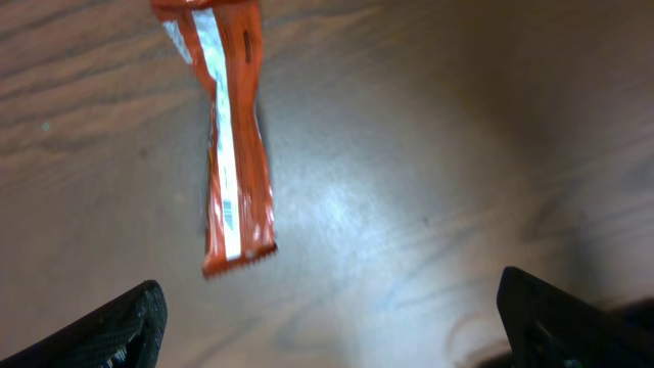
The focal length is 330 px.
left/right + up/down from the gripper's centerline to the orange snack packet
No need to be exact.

left by 0.06 m and up by 0.07 m

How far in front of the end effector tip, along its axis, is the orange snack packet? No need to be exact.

0.13 m

